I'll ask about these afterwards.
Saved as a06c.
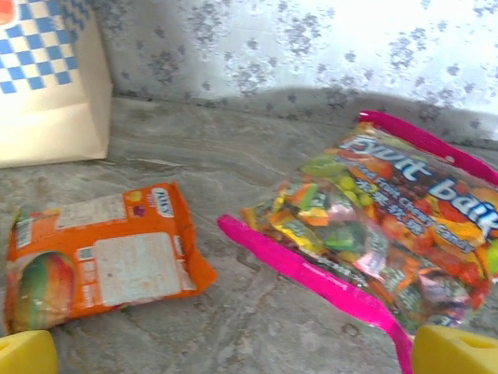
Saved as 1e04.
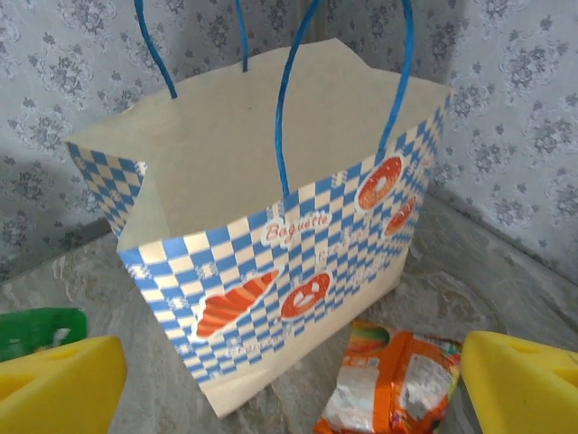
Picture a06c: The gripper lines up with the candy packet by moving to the left.
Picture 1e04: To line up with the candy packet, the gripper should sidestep right.
